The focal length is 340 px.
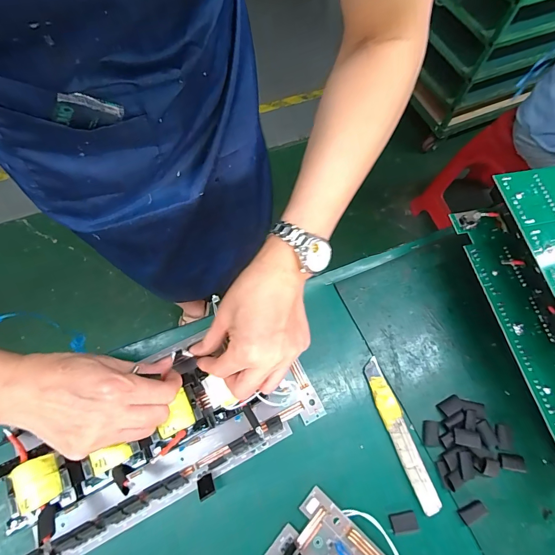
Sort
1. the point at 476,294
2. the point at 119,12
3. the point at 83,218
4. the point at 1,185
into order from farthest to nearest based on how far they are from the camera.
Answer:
1. the point at 1,185
2. the point at 83,218
3. the point at 476,294
4. the point at 119,12

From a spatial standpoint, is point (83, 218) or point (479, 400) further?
point (83, 218)

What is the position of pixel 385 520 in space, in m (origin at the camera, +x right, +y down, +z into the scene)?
(0.103, 0.233, 0.330)

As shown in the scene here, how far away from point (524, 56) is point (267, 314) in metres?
1.57

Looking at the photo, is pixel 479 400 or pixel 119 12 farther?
pixel 479 400

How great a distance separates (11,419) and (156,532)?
0.17 meters

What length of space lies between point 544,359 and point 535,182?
0.599 ft

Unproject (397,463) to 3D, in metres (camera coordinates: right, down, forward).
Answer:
(0.122, 0.190, 0.351)

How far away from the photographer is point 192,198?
1.727ft

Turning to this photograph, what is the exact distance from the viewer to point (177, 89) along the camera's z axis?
1.126 ft

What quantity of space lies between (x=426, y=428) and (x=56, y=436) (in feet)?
1.13

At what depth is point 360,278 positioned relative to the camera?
1.411ft

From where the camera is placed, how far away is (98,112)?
1.073ft

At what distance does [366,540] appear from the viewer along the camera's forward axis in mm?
320

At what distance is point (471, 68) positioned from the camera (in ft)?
3.92

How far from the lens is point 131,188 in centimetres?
48.6

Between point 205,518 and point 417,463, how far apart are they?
0.21m

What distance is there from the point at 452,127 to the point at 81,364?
5.406 feet

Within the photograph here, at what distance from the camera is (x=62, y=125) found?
337 millimetres

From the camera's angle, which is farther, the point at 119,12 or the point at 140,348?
the point at 140,348

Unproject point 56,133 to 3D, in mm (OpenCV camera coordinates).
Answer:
(-227, -148, 352)

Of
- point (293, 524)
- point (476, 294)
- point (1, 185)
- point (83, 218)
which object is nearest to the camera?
point (293, 524)

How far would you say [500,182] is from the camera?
0.35m
